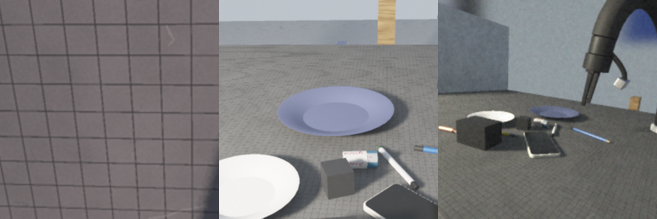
- What's the z-distance of the spot at (154, 32) from the camera?
(a) 29.1 cm (b) 8.8 cm (c) 16.0 cm
- (c) 16.0 cm
- What's the z-distance of the spot at (135, 85) from the camera?
(a) 36.4 cm (b) 16.8 cm
- (b) 16.8 cm
- What's the z-distance of the spot at (14, 110) from the camera?
(a) 18.0 cm (b) 50.6 cm (c) 30.2 cm (d) 84.9 cm
- (a) 18.0 cm
- What's the z-distance of the spot at (130, 76) from the camera?
(a) 16.7 cm (b) 9.2 cm
- (a) 16.7 cm
- What's the z-distance of the spot at (140, 23) from the camera?
(a) 26.7 cm (b) 9.6 cm (c) 16.0 cm (d) 5.7 cm
- (c) 16.0 cm
